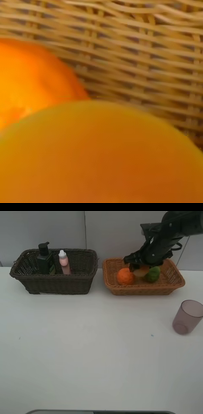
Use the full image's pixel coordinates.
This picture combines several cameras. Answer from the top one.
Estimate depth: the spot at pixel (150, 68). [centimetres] 22.7
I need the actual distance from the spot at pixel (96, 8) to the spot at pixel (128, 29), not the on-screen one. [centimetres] 1.8
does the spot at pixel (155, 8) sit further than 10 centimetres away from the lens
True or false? true
